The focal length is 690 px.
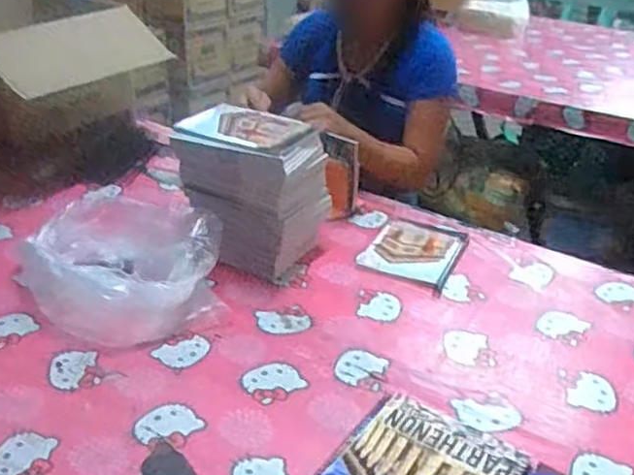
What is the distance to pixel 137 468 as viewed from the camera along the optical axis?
0.792m

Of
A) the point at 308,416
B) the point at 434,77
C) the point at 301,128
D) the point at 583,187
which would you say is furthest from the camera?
the point at 583,187

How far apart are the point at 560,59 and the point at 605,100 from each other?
418 mm

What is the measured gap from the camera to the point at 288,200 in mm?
1118

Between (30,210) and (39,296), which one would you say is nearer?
(39,296)

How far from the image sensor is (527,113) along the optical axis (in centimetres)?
222.0

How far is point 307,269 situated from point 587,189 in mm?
1692

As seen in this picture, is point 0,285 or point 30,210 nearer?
point 0,285

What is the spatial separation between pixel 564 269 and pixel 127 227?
2.523ft

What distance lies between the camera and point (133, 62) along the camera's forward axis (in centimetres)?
159.7

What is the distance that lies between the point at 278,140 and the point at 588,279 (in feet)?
1.913

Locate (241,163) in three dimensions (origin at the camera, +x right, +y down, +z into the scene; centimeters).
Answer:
(-12.3, -12.0, 112.0)

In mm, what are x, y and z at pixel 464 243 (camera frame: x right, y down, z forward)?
(274, 12, 1302)

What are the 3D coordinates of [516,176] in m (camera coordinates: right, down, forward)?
(0.697, -0.212, 2.463)

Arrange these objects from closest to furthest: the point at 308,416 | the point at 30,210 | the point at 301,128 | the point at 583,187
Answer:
1. the point at 308,416
2. the point at 301,128
3. the point at 30,210
4. the point at 583,187

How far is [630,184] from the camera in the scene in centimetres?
256.6

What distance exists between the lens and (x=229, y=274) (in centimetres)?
114.4

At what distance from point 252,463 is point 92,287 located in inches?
14.58

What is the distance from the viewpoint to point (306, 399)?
2.976 feet

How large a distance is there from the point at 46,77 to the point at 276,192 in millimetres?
647

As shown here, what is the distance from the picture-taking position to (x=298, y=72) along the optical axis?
1.623m

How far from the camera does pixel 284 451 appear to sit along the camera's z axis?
0.826 meters

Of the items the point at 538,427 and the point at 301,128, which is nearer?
the point at 538,427
